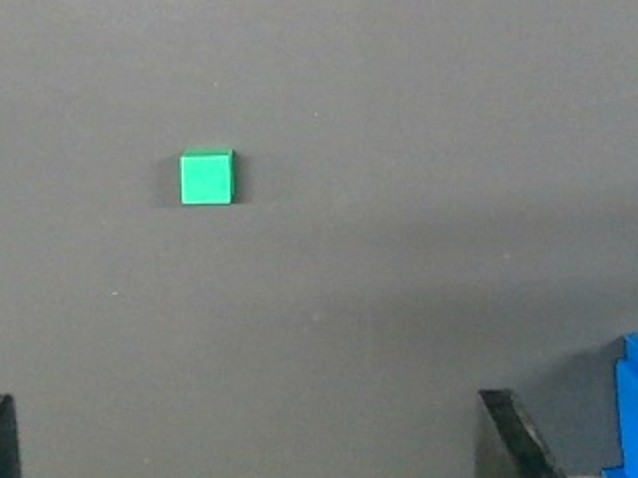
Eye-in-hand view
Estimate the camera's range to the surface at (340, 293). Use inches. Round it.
around 25 in

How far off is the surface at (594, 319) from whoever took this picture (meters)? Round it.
around 0.64 m

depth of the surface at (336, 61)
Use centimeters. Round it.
around 58 cm

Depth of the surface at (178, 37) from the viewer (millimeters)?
around 569 mm

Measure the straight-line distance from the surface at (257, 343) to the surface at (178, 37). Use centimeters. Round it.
around 25 cm

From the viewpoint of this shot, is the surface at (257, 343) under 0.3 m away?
nope

